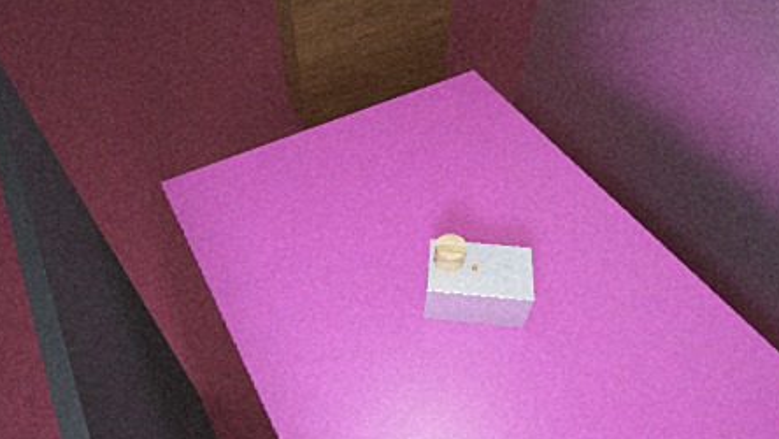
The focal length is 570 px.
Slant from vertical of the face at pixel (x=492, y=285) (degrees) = 90°
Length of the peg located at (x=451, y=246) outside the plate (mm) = 36mm
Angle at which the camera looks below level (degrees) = 50°
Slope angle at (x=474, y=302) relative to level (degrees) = 88°
